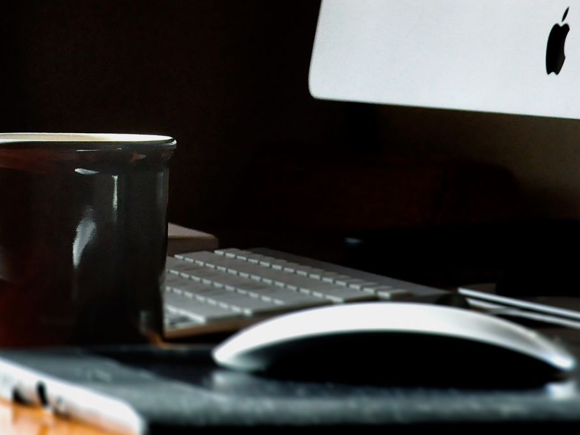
the white apple mouse camera range: 677 millimetres
3D dist the white apple mouse seen at (x=395, y=348) to the spot at pixel (x=550, y=4): 326 millimetres
closer to viewer the spot at pixel (x=550, y=4) vs the spot at pixel (x=125, y=159): the spot at pixel (x=125, y=159)
real distance the dark brown ceramic mug seen at (x=44, y=236) to the spot at pixel (x=400, y=200): 537 millimetres
d(the spot at pixel (x=125, y=159), the aluminum keyboard seen at (x=265, y=290)): 118 millimetres
